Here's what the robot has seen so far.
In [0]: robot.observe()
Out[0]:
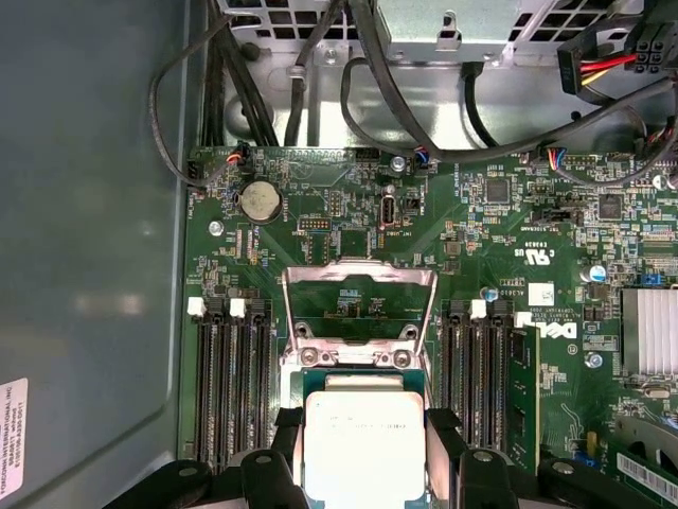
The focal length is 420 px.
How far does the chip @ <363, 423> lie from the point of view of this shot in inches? 5.7 inches
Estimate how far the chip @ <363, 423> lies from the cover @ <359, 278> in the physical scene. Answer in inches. 3.4 inches
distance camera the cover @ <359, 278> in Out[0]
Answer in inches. 8.5 inches
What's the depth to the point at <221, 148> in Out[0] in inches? 8.8 inches
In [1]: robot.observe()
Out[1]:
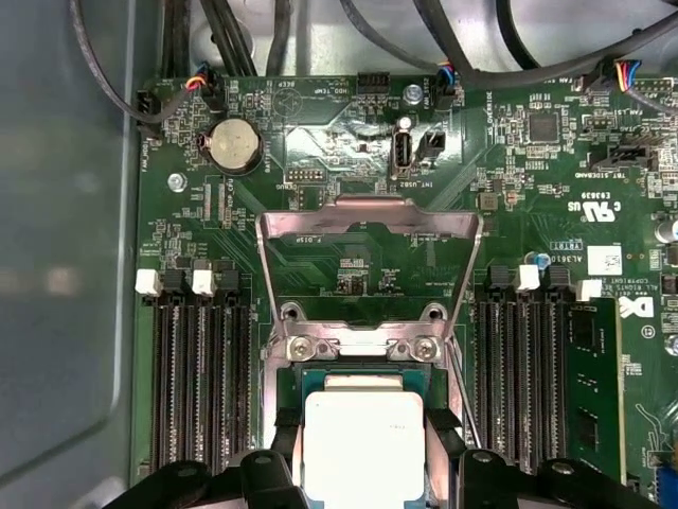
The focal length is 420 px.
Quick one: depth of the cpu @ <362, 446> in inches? 5.7 inches
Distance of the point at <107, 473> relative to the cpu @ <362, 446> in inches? 3.7 inches
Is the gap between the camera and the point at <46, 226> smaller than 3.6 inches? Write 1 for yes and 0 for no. 0
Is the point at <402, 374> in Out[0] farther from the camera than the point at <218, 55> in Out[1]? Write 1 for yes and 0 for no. 0
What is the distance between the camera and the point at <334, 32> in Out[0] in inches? 8.8 inches
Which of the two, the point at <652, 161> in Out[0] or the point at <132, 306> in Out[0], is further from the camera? The point at <652, 161> in Out[0]
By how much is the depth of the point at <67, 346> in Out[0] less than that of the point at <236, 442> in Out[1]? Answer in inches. 1.1 inches
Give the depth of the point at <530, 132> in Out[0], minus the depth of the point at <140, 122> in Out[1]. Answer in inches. 2.9 inches
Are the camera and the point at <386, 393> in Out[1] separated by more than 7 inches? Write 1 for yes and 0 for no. 0
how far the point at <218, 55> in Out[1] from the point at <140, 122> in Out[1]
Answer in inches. 2.1 inches
